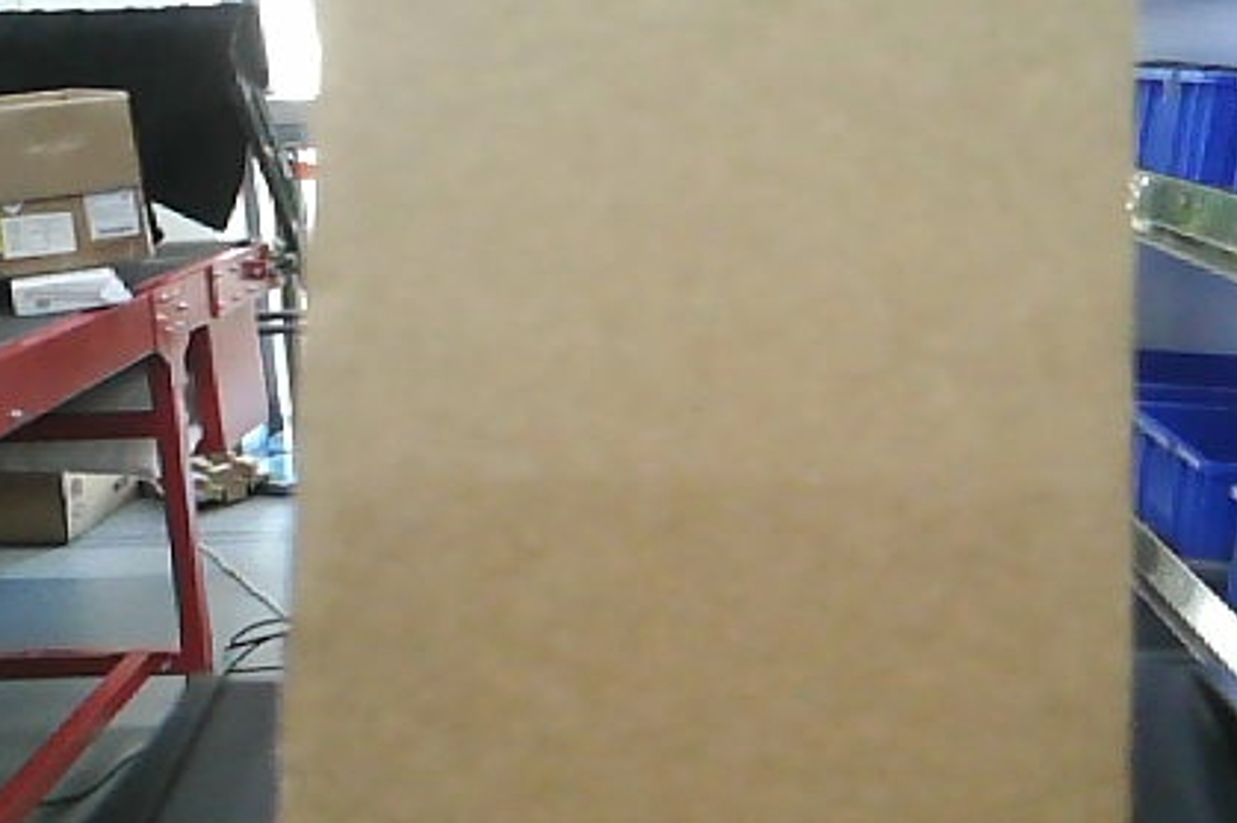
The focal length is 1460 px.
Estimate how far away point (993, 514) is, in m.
0.078
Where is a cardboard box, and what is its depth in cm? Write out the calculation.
Pixel: (715, 449)
Endpoints: (302, 413), (1129, 418)
Span in the image = √((1129 − 302)² + (418 − 413)²) = 827 px
Real span ≈ 4.4 cm
Distance from the camera = focal length × real span ÷ span in the image = 1460 × 4.4 ÷ 827 = 7.8 cm
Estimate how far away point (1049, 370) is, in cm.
7.8
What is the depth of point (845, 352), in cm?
7.8
